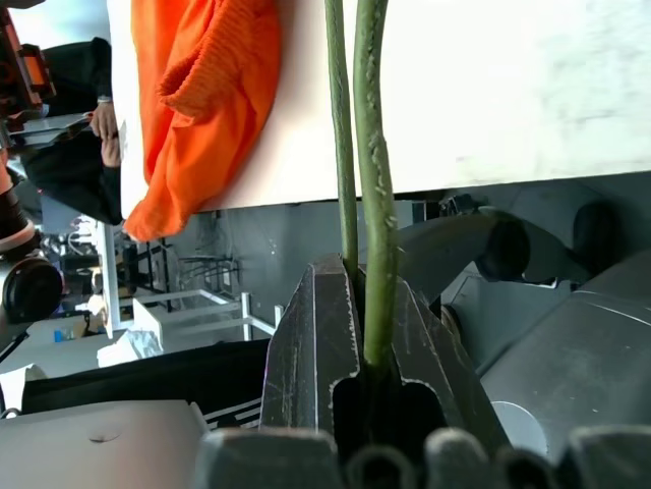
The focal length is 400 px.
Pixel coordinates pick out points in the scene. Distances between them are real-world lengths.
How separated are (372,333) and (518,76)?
0.10 meters

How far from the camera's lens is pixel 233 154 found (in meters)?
0.24

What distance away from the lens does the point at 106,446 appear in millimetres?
233

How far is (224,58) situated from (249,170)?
0.07 metres

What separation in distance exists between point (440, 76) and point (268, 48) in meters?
0.11

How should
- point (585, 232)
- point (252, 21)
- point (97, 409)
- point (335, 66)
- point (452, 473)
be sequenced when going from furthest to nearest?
1. point (585, 232)
2. point (97, 409)
3. point (252, 21)
4. point (335, 66)
5. point (452, 473)

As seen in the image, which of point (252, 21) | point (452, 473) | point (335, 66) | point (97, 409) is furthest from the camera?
point (97, 409)

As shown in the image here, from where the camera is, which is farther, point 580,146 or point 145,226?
point 145,226

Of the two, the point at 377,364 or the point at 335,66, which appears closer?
the point at 377,364

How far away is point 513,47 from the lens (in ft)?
0.39

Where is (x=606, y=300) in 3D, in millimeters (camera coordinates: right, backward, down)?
(200, -280, 40)

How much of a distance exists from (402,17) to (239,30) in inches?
3.29

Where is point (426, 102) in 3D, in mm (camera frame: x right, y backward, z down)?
(38, -144, -51)

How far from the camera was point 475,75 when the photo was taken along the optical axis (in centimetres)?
12.9

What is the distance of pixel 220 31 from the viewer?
0.610ft

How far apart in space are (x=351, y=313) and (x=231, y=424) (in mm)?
766

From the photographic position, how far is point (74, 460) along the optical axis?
0.721 ft

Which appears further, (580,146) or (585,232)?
(585,232)

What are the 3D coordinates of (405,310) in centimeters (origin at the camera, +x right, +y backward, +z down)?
(1.4, -6.9, 1.1)

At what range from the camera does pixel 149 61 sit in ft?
1.14

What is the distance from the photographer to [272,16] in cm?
20.5

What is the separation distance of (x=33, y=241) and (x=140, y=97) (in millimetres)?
187

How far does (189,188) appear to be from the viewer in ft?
0.84
